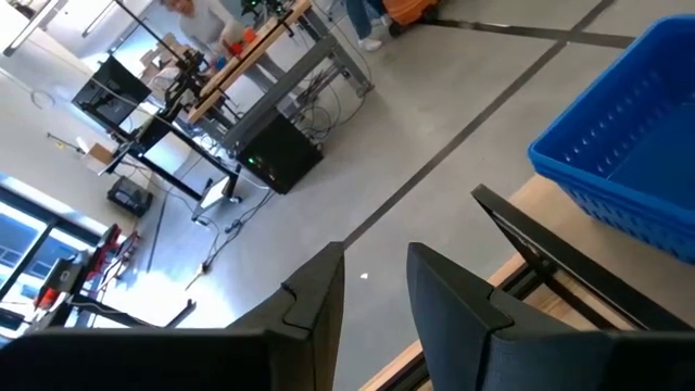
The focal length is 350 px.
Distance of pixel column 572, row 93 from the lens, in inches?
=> approx. 62.7 inches
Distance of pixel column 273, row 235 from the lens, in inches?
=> approx. 101.6 inches
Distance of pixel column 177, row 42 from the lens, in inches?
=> approx. 123.9 inches
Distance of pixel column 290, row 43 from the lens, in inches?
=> approx. 117.3 inches
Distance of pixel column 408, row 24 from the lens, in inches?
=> approx. 127.0 inches
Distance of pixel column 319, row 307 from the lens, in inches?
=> approx. 2.6 inches
